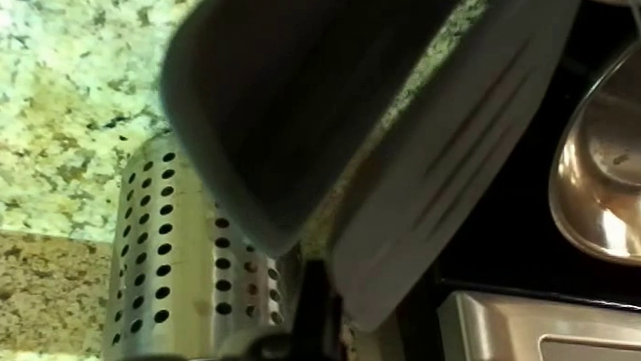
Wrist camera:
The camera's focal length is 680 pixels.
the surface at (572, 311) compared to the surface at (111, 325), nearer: The surface at (111, 325)
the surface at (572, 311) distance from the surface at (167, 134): 300mm
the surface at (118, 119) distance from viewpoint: 459mm
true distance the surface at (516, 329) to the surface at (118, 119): 290mm
